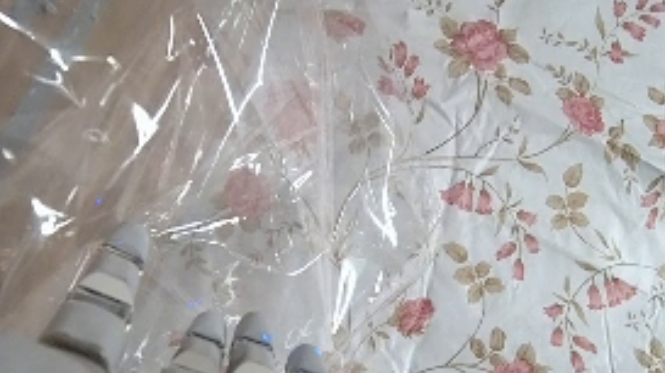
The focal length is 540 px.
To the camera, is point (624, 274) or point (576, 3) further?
point (576, 3)

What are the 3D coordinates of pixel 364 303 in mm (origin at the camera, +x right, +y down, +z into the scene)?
(30, 105, 513)

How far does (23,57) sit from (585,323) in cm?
52.7

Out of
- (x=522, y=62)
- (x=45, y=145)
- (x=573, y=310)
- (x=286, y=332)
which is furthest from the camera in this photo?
(x=522, y=62)

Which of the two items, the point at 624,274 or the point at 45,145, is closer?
the point at 45,145

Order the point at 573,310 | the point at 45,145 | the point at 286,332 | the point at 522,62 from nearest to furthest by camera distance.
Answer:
the point at 45,145, the point at 286,332, the point at 573,310, the point at 522,62

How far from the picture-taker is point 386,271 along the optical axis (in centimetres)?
52.8

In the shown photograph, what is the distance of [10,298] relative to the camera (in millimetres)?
238

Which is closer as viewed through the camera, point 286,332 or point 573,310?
point 286,332

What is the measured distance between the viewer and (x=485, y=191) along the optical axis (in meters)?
0.57

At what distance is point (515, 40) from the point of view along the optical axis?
617 mm

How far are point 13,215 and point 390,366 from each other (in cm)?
36.1

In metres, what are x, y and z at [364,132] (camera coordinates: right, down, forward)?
(0.030, -0.045, 0.557)

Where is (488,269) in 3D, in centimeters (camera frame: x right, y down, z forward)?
(15.7, 7.9, 54.6)

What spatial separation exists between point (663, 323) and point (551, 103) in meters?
0.24

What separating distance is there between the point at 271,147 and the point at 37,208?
11.97 inches

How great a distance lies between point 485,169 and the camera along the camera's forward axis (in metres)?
0.57

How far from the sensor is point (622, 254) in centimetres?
57.4

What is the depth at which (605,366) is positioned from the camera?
0.53 metres

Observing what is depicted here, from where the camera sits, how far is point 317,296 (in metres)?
0.50

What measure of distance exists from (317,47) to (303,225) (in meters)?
0.17

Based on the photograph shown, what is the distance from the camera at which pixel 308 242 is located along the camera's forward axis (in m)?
0.52

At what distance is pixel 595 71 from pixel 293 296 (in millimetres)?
399
